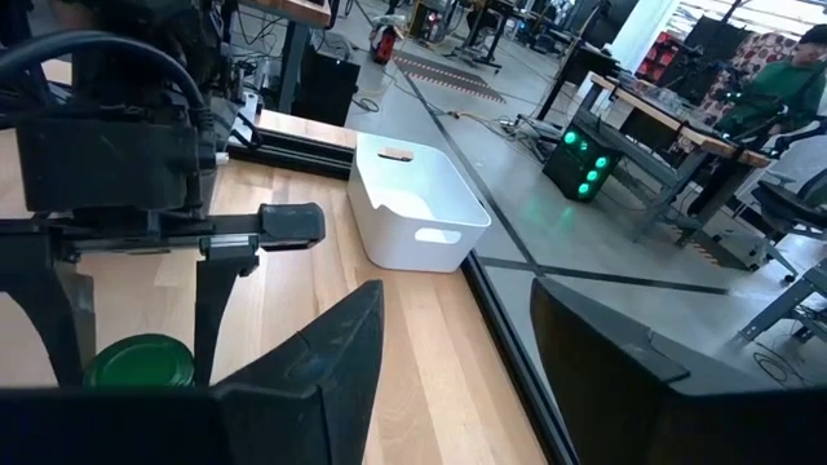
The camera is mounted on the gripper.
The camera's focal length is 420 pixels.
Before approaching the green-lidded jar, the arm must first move 14 centimeters to the left and 7 centimeters down.
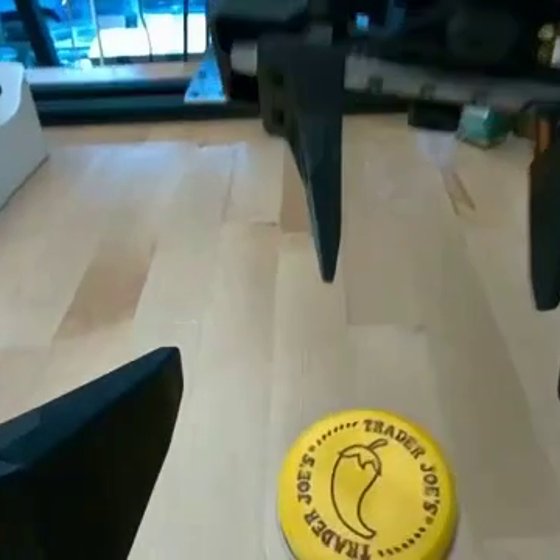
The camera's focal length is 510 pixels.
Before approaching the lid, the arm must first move 0 centimeters to the right and 4 centimeters down.
